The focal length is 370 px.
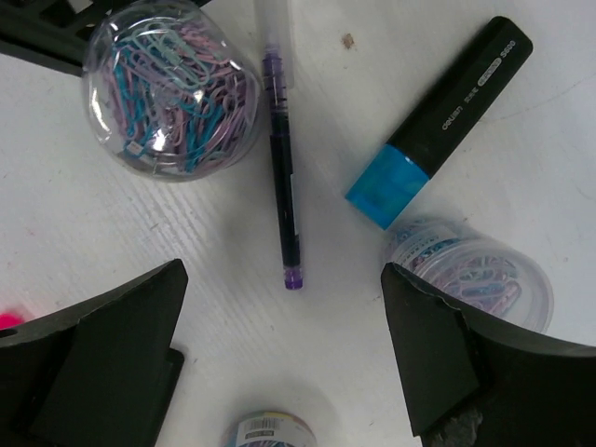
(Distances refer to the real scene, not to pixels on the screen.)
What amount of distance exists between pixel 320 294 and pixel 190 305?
0.228ft

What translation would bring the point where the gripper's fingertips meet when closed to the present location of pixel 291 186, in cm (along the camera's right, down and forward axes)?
(0.3, -3.7, 2.5)

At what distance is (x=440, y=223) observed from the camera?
0.181 metres

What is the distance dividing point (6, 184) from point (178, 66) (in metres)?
0.119

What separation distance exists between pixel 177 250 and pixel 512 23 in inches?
7.26

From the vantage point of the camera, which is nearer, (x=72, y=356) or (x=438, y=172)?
(x=72, y=356)

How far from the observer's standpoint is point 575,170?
0.596 ft

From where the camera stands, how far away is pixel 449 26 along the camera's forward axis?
16.3 centimetres

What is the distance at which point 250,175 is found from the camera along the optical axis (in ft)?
0.582

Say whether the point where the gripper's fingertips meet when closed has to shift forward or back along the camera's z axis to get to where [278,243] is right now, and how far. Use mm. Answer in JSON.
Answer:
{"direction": "forward", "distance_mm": 37}

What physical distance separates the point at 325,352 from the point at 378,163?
107 millimetres

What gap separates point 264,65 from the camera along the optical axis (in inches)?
6.41

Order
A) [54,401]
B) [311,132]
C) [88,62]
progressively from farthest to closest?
1. [311,132]
2. [88,62]
3. [54,401]

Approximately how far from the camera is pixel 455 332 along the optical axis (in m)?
0.080

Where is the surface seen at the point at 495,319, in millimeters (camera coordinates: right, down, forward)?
(48, 22, 88)

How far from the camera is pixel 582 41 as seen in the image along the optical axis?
167 mm

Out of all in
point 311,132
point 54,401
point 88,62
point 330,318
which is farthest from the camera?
point 330,318

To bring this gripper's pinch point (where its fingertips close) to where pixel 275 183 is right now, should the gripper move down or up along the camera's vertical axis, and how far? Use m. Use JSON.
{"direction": "up", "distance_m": 0.038}

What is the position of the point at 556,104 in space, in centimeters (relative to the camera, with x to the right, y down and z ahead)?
(12.4, -6.0, 17.3)

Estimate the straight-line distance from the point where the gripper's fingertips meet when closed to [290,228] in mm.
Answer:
34

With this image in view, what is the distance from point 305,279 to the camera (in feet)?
0.628

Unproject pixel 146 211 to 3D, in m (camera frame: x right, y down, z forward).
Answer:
(-0.075, -0.009, 0.180)

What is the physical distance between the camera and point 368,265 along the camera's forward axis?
191 mm

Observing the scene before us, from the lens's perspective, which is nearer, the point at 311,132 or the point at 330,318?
the point at 311,132

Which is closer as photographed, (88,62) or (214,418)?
(88,62)

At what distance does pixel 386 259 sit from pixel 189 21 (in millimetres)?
135

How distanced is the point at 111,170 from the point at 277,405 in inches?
6.14
